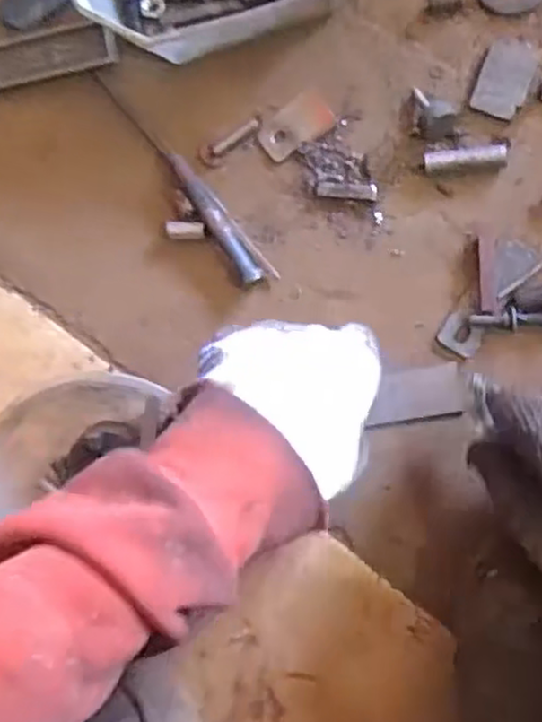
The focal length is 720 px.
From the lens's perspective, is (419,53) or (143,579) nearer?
(143,579)

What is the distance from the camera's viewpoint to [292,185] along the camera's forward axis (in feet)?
1.500

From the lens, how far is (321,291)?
463 mm

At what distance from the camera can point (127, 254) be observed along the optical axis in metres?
0.476

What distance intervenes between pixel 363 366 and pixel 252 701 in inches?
10.12

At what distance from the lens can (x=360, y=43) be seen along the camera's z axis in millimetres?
432

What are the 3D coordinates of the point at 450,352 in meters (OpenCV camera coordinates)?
(0.113, -0.005, 0.446)

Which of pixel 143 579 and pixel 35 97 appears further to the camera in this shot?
pixel 35 97

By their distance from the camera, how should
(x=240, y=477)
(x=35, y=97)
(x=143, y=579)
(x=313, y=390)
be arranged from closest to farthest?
(x=143, y=579) < (x=240, y=477) < (x=313, y=390) < (x=35, y=97)

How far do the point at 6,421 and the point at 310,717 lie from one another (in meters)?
0.272

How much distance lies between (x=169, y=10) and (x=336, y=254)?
0.192m

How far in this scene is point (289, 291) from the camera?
0.467 meters

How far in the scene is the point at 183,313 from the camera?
47.9 centimetres

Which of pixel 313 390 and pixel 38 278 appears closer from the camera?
pixel 313 390

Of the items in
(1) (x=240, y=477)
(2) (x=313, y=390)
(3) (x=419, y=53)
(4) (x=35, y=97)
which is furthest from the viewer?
(4) (x=35, y=97)

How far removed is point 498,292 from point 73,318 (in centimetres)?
28.0

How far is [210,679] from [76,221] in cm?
31.8

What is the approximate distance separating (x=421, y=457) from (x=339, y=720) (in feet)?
0.594

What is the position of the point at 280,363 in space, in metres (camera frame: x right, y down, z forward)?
(0.005, 0.001, 0.376)

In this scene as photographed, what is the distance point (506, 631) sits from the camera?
39.9 centimetres

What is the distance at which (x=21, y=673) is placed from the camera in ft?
0.888

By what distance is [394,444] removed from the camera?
0.460 metres

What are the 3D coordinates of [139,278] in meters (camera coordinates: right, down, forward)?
(-0.086, -0.055, 0.478)
